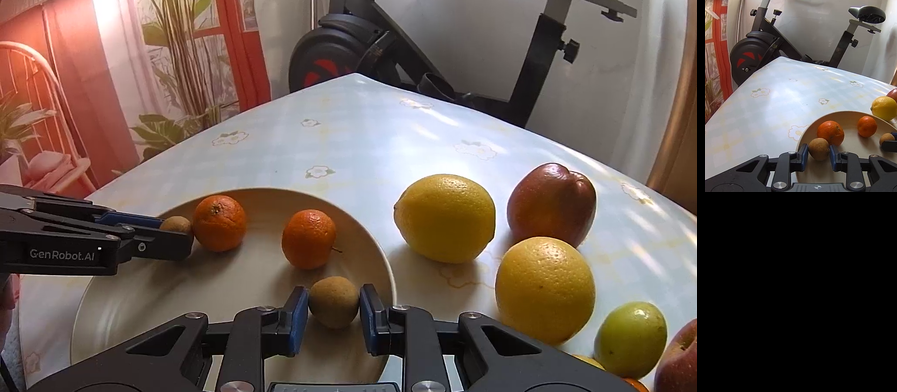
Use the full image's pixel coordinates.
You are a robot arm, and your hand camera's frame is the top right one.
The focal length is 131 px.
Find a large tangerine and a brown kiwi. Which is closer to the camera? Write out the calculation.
Large tangerine: pixel (830, 132), depth ≈ 16.9 cm
Brown kiwi: pixel (818, 149), depth ≈ 14.4 cm
Depths: 14.4 < 16.9
Closer to the camera: brown kiwi
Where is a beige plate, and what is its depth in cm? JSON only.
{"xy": [855, 149], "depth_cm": 20.1}
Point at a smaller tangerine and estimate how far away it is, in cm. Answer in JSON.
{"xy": [866, 126], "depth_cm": 20.1}
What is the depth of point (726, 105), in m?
0.228
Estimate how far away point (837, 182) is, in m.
0.155
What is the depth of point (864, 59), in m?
1.025
